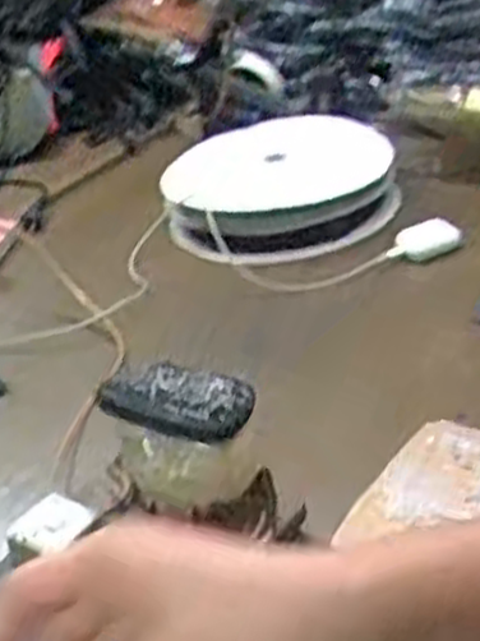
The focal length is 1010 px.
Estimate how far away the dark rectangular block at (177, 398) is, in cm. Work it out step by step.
Edges: (102, 385), (250, 417)
Physical span ≈ 9.5 cm
Span in pixels = √((250 − 102)² + (417 − 385)²) = 151 px
Distance = focal length × physical span / span in pixels = 1010 × 9.5 / 151 = 63.5 cm
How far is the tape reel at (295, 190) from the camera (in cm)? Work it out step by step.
Edges: (169, 218), (395, 163)
Physical span ≈ 25.4 cm
Span in pixels = √((395 − 169)² + (218 − 163)²) = 233 px
Distance = focal length × physical span / span in pixels = 1010 × 25.4 / 233 = 110.1 cm
